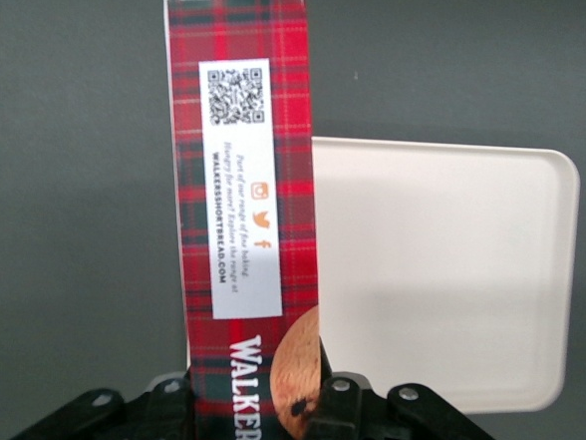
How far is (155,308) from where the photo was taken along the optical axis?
35.2cm

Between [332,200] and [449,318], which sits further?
[449,318]

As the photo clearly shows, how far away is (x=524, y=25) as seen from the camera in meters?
0.382

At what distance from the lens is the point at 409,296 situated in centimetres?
38.4

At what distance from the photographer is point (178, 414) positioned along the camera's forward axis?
0.097 meters

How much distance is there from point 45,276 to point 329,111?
0.296 meters

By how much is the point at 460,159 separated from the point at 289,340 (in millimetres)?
337

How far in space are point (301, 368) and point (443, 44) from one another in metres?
0.368

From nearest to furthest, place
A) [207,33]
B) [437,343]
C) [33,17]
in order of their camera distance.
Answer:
[207,33]
[33,17]
[437,343]

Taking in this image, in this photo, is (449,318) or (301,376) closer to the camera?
(301,376)

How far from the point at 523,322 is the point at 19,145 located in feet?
1.677

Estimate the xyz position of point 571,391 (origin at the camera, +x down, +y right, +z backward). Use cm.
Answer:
(18.5, 30.1, -41.7)

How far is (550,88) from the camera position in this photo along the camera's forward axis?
39.1cm

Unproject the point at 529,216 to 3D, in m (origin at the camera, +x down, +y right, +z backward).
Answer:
(-0.004, 0.243, -0.397)

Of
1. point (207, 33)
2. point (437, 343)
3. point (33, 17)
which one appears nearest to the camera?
point (207, 33)

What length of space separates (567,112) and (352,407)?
0.425 meters

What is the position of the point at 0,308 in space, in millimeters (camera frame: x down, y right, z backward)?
(78, -257, -333)

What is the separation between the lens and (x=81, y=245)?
0.339 meters

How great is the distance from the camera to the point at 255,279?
0.338 feet

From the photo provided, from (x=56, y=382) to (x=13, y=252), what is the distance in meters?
0.123

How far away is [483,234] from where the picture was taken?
0.391m

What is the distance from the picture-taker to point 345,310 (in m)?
0.376

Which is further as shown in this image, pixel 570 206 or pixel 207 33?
pixel 570 206
